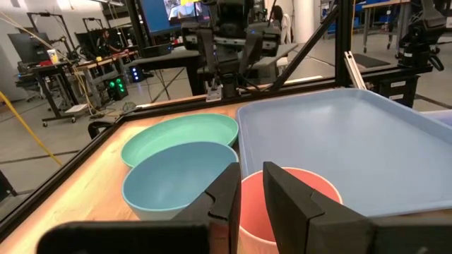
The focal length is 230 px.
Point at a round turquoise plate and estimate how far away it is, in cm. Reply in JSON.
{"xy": [201, 127], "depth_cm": 60.8}
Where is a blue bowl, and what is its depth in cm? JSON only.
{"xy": [167, 180], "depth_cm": 37.3}
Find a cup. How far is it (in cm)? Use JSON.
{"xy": [253, 217], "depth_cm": 21.6}
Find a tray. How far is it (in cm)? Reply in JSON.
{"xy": [341, 133], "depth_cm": 45.6}
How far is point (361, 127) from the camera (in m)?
0.465
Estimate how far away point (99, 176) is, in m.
0.465
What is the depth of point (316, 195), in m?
0.071
